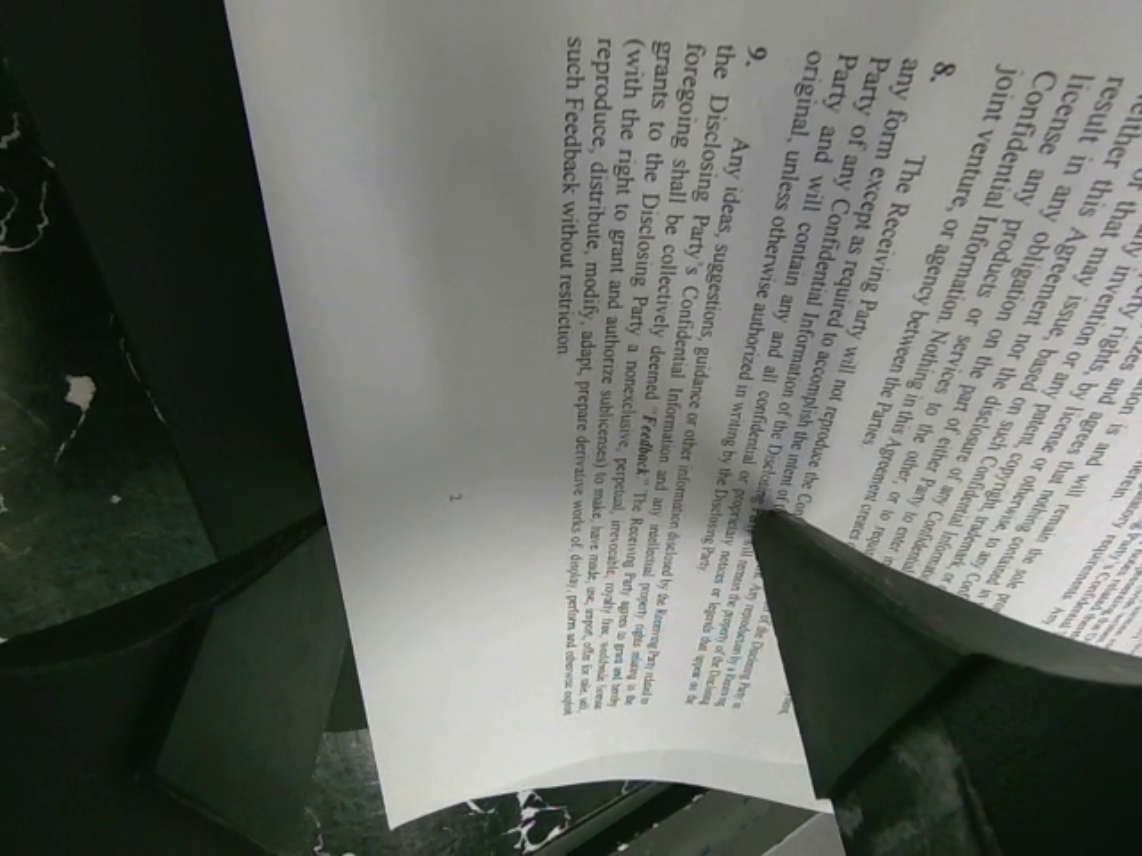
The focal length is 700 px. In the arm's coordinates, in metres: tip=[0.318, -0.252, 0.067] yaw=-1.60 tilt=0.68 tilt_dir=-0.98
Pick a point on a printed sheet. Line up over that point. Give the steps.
Printed sheet: pixel (537, 357)
Where the gripper would land: (564, 524)
Gap right in the image ≈ -0.008 m
Gap up in the image ≈ 0.041 m
Image right, in the arm's axes = (cos(yaw), sin(yaw)) = (cos(-1.60), sin(-1.60)) = (-0.029, -1.000)
Image up, in the arm's axes = (-sin(yaw), cos(yaw)) = (1.000, -0.029)
Move = gap right · image right + gap up · image up = -0.008 · (-0.029, -1.000) + 0.041 · (1.000, -0.029) = (0.041, 0.007) m
Target = tip + move = (0.318, -0.252) + (0.041, 0.007) = (0.359, -0.245) m
Length of the move = √(0.041² + 0.007²) = 0.042 m
Lined up to begin with (within 0.02 m)? 0.042 ≥ 0.02, so no
